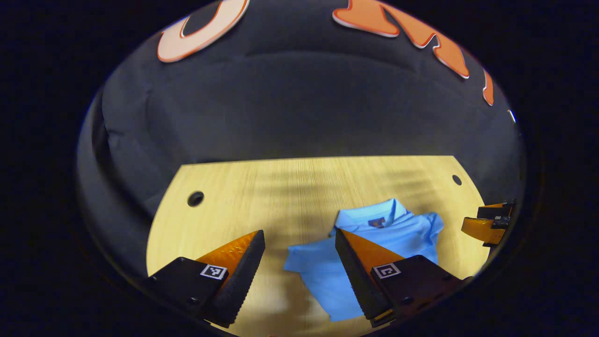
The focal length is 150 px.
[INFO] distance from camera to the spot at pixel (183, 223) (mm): 272
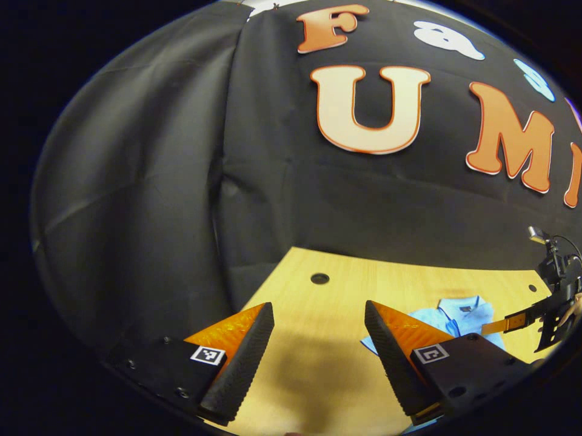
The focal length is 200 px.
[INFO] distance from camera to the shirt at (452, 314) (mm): 282
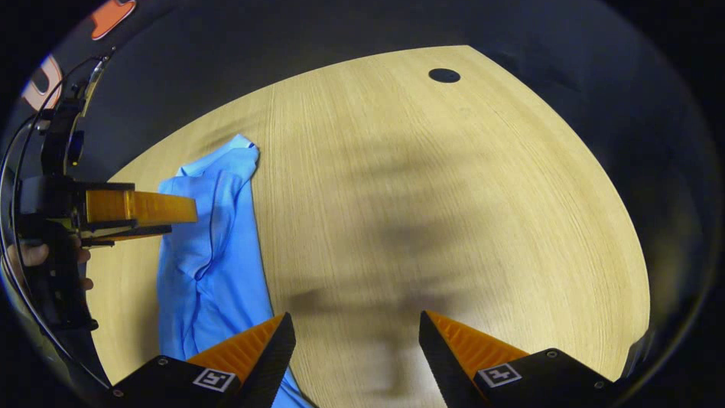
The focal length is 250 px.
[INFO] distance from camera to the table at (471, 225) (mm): 221
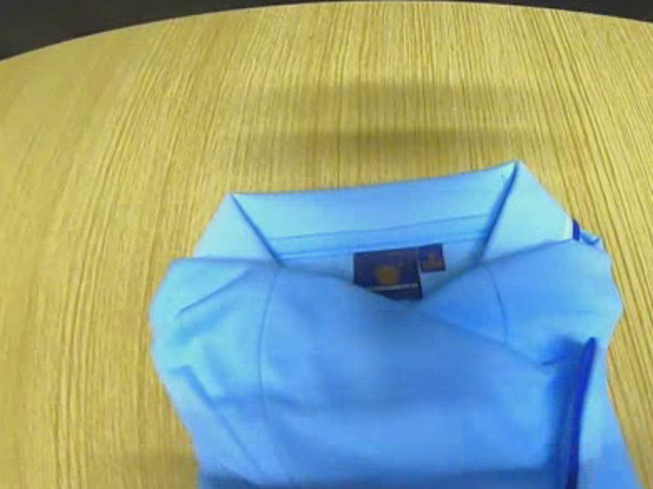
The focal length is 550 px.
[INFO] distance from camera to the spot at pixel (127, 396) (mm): 245
